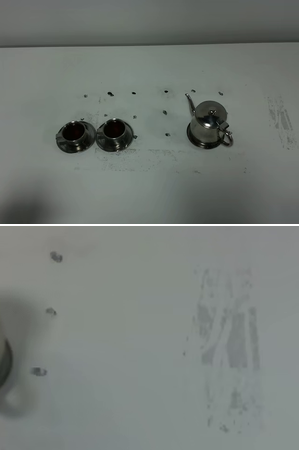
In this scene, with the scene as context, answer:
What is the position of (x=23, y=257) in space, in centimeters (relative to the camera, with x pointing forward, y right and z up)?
(56.2, -10.7, 6.8)

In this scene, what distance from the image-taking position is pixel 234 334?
0.496 meters

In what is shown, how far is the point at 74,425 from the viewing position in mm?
440

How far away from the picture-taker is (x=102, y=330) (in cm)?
50.0

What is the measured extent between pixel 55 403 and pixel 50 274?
13.7 cm

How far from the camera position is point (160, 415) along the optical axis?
44.3 centimetres

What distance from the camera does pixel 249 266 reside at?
549mm

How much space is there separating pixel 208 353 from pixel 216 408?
0.051m

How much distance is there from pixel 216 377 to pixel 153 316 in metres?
0.077

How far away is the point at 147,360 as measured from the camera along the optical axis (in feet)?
1.571

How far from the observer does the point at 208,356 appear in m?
0.480

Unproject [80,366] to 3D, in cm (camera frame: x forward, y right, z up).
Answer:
(47.6, -5.1, -2.1)

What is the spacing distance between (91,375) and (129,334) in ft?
0.160

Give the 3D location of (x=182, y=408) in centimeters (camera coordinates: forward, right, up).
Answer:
(44.8, 2.3, -4.8)

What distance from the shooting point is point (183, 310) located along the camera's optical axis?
1.688ft

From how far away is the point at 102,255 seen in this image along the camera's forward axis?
1.843ft

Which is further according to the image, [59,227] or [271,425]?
[59,227]

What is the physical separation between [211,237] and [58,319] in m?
0.158

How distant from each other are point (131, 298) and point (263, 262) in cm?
11.5
